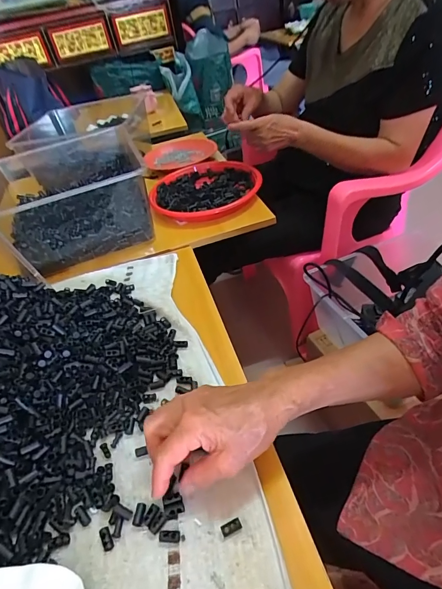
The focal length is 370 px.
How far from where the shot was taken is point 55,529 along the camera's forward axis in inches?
13.51

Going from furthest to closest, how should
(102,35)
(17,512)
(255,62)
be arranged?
(255,62)
(102,35)
(17,512)

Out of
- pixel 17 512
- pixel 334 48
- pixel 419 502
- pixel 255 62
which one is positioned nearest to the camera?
pixel 17 512

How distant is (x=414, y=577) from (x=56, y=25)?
275.3cm

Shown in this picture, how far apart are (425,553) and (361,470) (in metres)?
0.09

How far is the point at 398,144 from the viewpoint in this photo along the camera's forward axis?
76.8 centimetres

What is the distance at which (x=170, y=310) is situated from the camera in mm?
534

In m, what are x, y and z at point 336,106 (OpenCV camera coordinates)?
(0.248, -0.406, 0.789)

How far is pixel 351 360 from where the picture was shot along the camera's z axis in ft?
1.18

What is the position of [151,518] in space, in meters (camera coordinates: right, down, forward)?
(-0.064, 0.207, 0.338)

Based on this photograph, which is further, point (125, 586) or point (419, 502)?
point (419, 502)

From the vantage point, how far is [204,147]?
1.00 metres

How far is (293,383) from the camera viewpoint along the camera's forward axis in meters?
0.33

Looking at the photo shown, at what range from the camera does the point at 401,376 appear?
36.5 centimetres

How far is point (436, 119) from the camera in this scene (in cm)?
74.3

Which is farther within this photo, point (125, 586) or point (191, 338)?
point (191, 338)

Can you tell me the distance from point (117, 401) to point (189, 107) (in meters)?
1.61

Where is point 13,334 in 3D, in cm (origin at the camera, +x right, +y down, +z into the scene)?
(-25.8, 5.0, 45.5)

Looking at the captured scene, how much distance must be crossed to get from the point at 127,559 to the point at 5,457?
15.7 centimetres

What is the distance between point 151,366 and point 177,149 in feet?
2.47

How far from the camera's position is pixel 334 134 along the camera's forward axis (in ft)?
2.54

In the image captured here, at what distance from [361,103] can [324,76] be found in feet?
0.60
